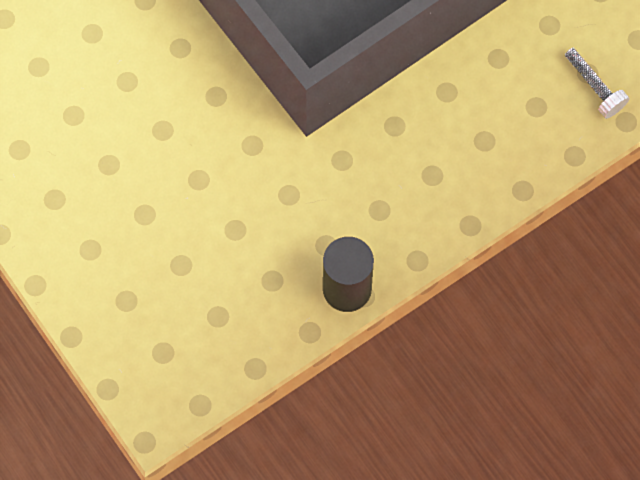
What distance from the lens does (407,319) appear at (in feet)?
7.827

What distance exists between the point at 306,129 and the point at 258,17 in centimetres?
8.3

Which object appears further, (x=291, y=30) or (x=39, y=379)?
(x=39, y=379)

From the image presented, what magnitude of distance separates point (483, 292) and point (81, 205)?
89.8cm

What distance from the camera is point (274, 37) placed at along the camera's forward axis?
59.26 inches

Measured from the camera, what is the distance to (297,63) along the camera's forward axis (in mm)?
1500

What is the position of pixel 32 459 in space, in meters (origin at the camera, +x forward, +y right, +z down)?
(2.340, -0.263, 0.201)

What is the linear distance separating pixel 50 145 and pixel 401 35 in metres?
0.226

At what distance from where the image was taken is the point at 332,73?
150.0cm

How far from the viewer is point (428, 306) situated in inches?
94.09

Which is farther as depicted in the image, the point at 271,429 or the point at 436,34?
the point at 271,429

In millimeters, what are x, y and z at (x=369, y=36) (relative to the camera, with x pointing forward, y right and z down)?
(1506, 29, -120)

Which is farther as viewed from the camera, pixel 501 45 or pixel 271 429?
pixel 271 429

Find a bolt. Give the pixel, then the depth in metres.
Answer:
[598,86], 1.564 metres

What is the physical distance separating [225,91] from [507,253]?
0.871 meters

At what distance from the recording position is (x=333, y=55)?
150.2 centimetres

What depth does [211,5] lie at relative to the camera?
61.95 inches

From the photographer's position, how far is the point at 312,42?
1.583m
